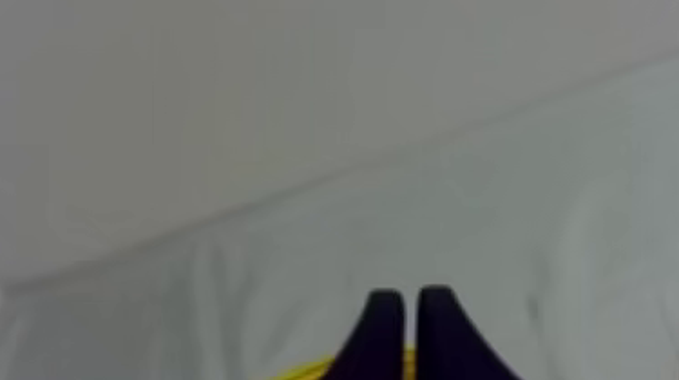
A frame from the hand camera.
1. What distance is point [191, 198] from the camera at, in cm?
Approx. 69.3 cm.
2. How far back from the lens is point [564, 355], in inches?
Approx. 20.8 in.
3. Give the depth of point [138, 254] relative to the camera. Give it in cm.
Approx. 73.2 cm.
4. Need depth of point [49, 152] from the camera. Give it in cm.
Approx. 63.1 cm.
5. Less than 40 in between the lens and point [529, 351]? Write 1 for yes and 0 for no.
1
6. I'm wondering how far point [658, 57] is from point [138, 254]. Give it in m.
Approx. 0.592 m.
